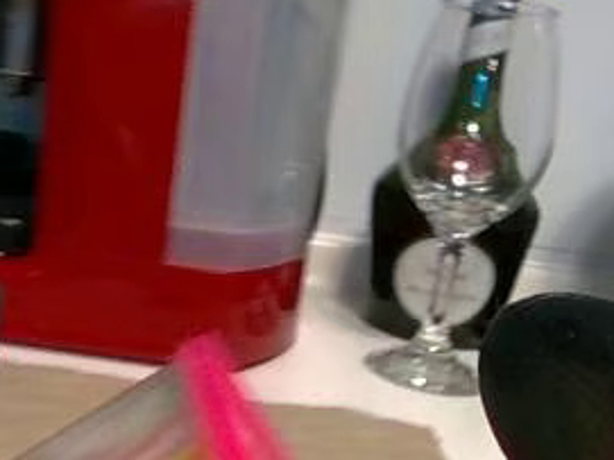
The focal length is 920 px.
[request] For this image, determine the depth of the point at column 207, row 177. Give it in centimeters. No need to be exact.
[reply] 43 centimeters
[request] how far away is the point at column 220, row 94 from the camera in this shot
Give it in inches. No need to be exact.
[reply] 17 inches
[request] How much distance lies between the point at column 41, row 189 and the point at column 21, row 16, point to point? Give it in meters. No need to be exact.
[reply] 0.10 meters
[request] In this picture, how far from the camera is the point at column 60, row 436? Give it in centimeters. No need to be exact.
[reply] 21 centimeters
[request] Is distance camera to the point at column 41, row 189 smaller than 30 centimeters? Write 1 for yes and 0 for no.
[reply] 0
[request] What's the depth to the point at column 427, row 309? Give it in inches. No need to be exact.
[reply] 21 inches
